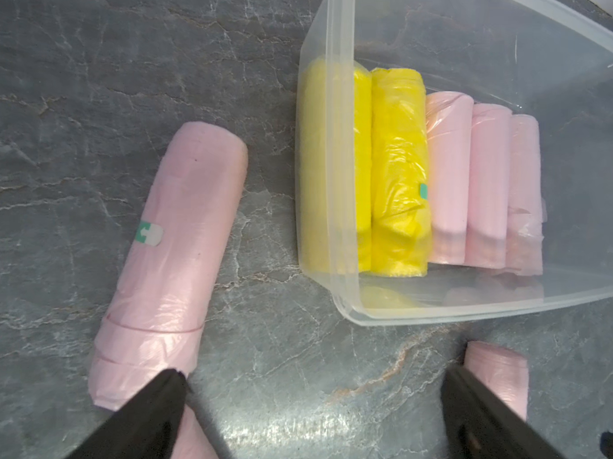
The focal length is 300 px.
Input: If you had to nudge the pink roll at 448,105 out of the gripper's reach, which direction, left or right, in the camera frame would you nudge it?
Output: Right
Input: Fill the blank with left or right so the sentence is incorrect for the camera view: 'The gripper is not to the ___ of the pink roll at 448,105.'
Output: Left
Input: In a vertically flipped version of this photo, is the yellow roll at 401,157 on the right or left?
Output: Right
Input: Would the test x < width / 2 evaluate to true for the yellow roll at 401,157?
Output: No
